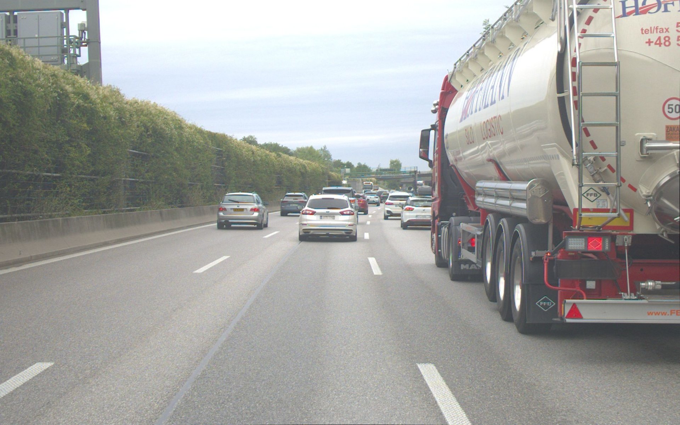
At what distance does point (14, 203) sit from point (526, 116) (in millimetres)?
16267

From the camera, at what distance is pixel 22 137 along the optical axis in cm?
2693

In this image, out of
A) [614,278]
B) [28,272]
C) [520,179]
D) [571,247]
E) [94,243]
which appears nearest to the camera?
[614,278]

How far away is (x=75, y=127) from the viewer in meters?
32.2

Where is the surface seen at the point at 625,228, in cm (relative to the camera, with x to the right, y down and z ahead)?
(240, 17, 1012)

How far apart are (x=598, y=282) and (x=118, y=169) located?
2894cm

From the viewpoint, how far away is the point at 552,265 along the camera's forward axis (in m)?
11.8

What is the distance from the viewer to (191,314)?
49.3 feet

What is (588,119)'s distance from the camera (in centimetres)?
1023

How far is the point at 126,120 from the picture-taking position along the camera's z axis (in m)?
37.6

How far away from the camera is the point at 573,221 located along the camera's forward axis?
11207mm

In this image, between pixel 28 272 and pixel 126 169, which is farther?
pixel 126 169

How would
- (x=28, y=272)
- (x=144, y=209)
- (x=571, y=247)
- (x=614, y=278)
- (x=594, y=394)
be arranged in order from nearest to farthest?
(x=594, y=394) → (x=614, y=278) → (x=571, y=247) → (x=28, y=272) → (x=144, y=209)

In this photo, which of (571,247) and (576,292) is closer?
(576,292)

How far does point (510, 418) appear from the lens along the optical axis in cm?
832

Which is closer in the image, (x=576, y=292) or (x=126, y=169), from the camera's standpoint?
(x=576, y=292)

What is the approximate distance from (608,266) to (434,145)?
13565 millimetres

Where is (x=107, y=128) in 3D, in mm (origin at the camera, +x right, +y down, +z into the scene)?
(-6772, -2331, 35637)

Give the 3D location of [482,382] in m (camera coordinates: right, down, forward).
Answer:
(1.18, 1.41, 9.88)

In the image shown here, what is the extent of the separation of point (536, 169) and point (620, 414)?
5.55 m

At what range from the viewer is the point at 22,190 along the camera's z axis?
2739 cm

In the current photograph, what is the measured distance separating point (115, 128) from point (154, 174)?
859 cm

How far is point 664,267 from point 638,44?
553 cm
